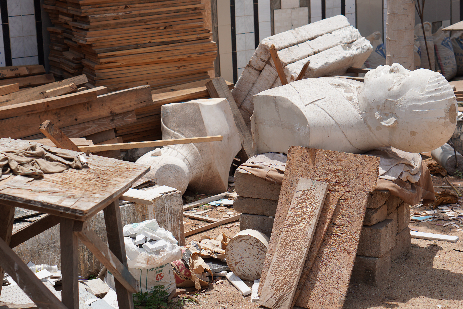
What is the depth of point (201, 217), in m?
6.699
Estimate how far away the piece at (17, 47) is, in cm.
967.0
